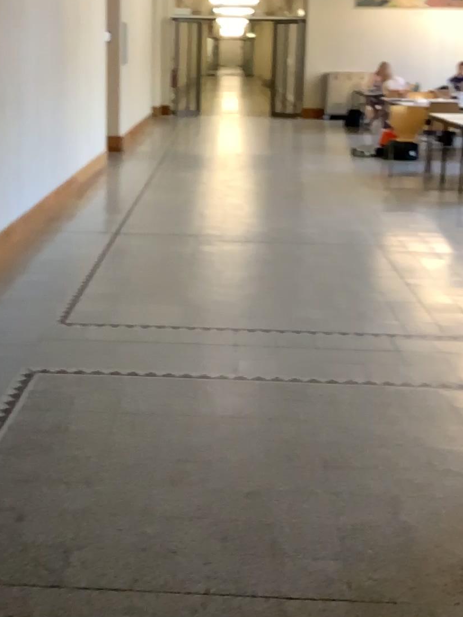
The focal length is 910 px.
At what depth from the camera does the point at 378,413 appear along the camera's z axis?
383 cm

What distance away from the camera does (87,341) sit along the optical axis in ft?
14.9

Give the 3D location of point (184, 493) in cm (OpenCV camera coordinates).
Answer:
(-16, 61, 310)

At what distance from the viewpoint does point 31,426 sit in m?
3.57

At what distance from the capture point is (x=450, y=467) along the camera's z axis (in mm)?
3365

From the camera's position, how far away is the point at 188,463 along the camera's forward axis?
10.9 feet

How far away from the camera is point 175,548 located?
110 inches

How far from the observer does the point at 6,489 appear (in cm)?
307

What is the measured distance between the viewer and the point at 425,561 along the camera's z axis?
278 centimetres

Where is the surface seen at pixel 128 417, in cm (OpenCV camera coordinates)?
(-41, 43, 369)

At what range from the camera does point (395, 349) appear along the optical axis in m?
4.59
